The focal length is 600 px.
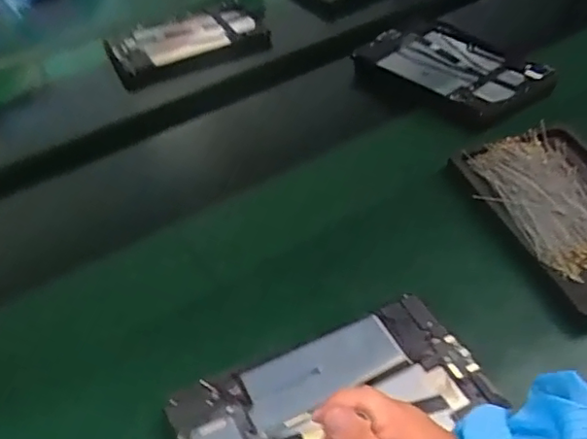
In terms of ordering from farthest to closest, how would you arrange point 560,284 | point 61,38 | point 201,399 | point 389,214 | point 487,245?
point 61,38 > point 389,214 > point 487,245 > point 560,284 > point 201,399

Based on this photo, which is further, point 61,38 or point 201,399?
point 61,38

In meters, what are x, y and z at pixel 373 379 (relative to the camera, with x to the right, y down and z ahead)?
(0.065, 0.130, 0.488)

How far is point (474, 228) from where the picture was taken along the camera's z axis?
61.1 cm

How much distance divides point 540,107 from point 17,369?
64.7cm

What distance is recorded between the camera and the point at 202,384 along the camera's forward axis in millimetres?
493

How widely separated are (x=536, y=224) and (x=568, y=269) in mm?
54

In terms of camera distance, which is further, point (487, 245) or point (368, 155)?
point (368, 155)

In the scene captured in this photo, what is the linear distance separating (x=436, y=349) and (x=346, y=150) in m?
0.330

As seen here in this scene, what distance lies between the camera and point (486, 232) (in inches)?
23.67

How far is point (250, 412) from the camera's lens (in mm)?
472

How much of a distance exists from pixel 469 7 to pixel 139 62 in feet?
1.719

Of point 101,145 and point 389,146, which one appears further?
point 101,145

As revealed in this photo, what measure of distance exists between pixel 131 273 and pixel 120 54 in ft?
1.627

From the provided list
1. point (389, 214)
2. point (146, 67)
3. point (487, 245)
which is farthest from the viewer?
point (146, 67)

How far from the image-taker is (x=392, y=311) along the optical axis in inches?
20.72

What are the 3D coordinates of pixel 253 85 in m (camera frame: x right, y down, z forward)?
(-0.058, -0.192, 0.865)

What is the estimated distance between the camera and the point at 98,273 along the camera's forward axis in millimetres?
653

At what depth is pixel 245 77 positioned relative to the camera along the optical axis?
0.856 metres

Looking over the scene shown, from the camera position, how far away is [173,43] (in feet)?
3.306

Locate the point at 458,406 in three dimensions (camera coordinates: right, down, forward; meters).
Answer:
(0.126, 0.143, 0.459)

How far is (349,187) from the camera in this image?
695 mm

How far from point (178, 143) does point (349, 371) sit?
46.5cm
